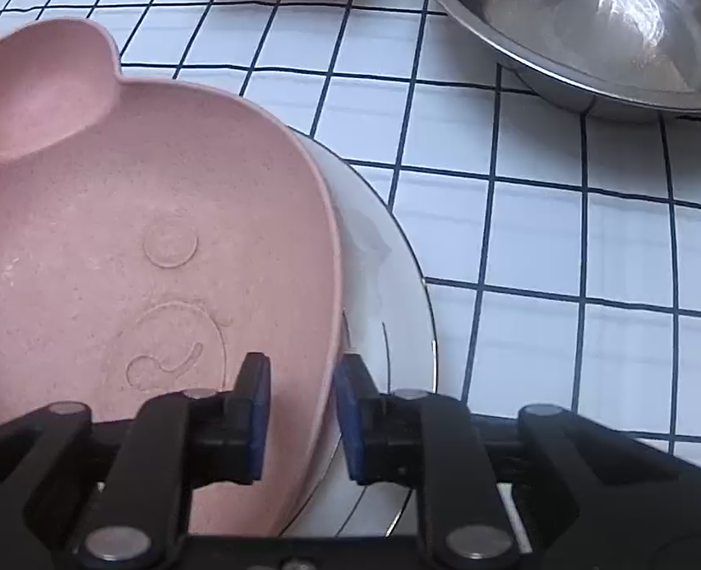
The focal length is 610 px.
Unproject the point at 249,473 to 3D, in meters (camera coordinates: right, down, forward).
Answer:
(-0.016, 0.030, 0.093)

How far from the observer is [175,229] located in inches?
7.73

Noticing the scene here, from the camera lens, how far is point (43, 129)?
0.208 meters

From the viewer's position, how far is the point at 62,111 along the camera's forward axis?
21.3cm

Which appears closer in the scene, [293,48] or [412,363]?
[412,363]

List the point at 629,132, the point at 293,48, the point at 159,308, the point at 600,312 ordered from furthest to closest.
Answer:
1. the point at 293,48
2. the point at 629,132
3. the point at 600,312
4. the point at 159,308

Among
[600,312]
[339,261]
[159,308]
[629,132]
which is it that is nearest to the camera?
[339,261]

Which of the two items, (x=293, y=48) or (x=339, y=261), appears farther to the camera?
(x=293, y=48)

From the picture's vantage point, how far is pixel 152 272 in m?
0.195

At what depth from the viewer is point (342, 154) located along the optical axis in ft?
0.816

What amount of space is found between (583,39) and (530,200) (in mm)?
98

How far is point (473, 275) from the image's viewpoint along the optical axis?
0.222m

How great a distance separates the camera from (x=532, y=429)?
0.287 ft

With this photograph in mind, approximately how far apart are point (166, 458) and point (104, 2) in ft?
1.057

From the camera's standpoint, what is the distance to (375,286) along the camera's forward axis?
0.562 feet

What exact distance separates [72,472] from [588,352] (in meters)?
0.178

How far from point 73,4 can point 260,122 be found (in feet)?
0.737

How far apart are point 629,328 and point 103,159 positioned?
0.200m

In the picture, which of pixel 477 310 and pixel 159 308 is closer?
pixel 159 308

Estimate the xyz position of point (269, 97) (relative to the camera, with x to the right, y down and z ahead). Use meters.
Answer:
(-0.036, -0.084, 0.266)

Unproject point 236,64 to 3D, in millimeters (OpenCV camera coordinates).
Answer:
(-54, -105, 276)

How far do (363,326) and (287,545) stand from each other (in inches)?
4.20

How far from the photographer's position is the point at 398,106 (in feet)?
0.841
